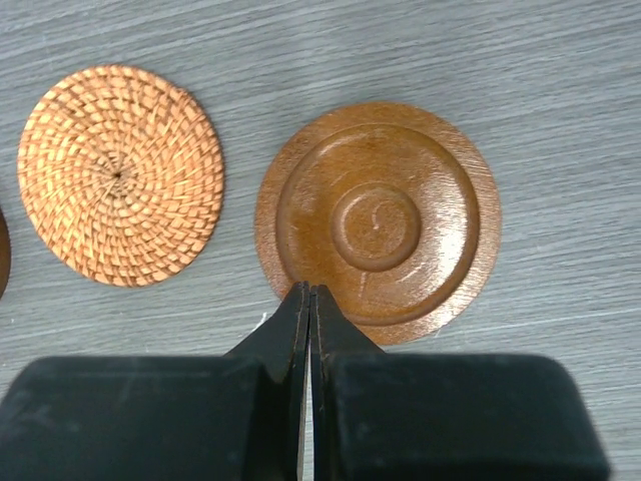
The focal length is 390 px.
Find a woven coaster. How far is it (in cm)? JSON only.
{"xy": [121, 179], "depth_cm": 19.0}
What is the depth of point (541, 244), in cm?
18.0
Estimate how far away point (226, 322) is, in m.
0.20
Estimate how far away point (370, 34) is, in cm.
17.4
